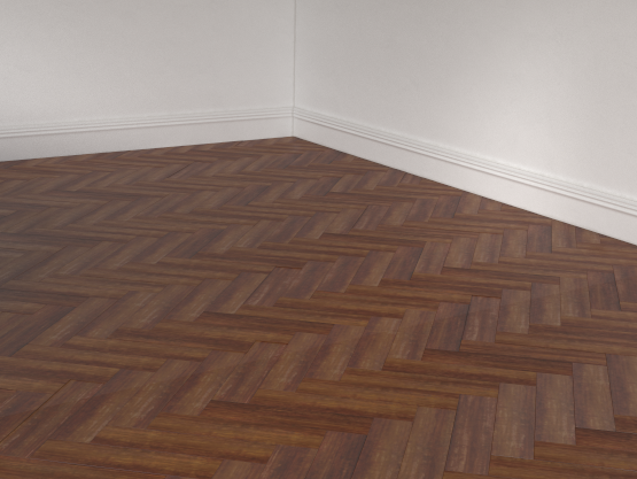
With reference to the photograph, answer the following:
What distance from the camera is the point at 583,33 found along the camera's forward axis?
5.71 m

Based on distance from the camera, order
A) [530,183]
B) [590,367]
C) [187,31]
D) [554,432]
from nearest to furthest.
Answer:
[554,432]
[590,367]
[530,183]
[187,31]

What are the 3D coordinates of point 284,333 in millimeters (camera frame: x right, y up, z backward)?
(-140, -385, -4148)

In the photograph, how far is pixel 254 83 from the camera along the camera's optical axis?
8188mm

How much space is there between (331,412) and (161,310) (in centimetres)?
121

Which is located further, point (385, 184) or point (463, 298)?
point (385, 184)

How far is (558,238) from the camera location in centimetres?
564

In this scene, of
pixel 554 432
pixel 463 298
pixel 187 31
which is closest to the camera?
pixel 554 432

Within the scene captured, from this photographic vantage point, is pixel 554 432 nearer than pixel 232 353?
Yes

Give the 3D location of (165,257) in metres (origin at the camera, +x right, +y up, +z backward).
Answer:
(-0.76, -0.09, -5.12)

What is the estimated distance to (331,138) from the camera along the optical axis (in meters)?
7.99

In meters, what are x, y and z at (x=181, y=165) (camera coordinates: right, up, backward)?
(-0.96, 0.51, -7.23)

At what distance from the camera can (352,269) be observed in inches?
197

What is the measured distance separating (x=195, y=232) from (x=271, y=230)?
0.42 metres

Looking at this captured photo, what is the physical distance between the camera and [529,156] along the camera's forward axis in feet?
20.3

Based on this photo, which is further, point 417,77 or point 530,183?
point 417,77

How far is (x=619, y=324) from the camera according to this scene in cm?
433

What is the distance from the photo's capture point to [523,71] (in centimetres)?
615

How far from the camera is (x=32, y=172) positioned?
6900mm

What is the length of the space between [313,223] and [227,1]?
278 centimetres

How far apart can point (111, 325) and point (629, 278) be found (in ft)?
8.22

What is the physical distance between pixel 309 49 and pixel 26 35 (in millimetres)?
2173

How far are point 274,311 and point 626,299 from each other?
163 cm
